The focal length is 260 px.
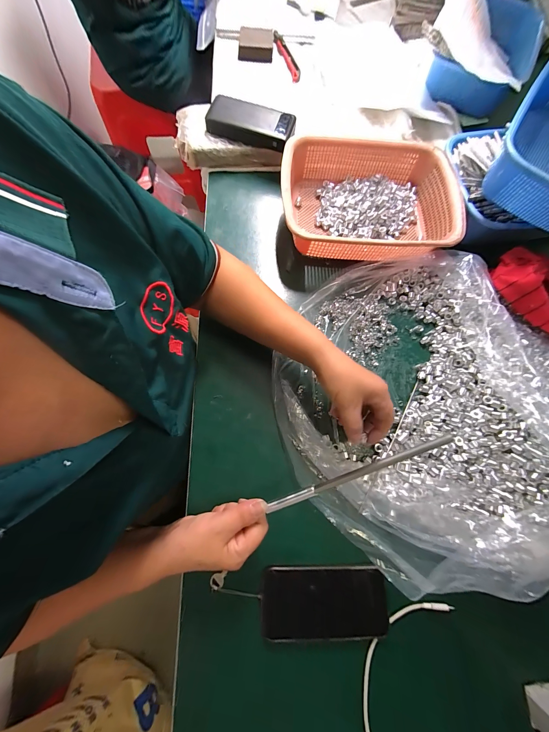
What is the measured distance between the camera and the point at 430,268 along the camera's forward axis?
44.7 centimetres

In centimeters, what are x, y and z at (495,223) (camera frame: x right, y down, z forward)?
(36.3, -23.4, 42.3)

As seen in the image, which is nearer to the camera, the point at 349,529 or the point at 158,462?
the point at 158,462

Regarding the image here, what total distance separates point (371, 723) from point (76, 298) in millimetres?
526

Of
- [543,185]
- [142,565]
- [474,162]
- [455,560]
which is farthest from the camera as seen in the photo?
[474,162]

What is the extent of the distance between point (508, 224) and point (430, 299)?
0.17 m

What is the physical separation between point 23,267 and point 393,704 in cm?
55.8

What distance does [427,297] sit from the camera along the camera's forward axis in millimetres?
446

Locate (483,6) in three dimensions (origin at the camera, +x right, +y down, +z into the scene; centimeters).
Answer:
(46.8, -80.6, 57.6)

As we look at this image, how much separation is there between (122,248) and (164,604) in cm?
128.4

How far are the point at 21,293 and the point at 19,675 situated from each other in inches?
54.73

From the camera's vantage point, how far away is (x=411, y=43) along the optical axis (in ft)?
2.05

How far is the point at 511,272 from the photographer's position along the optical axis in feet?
1.34

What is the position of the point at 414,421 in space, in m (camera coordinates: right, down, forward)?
(0.210, 0.084, 0.386)

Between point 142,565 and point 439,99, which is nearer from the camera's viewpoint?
point 142,565

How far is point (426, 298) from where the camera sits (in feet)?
1.47

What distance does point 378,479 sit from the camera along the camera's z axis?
14.29 inches

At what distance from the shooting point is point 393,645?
330mm

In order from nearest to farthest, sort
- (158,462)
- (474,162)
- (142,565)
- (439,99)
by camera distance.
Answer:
(158,462) < (142,565) < (474,162) < (439,99)

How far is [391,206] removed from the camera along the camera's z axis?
1.545 feet

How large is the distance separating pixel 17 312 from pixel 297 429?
316mm

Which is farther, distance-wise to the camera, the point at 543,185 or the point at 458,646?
the point at 543,185

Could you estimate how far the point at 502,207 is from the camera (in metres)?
0.42
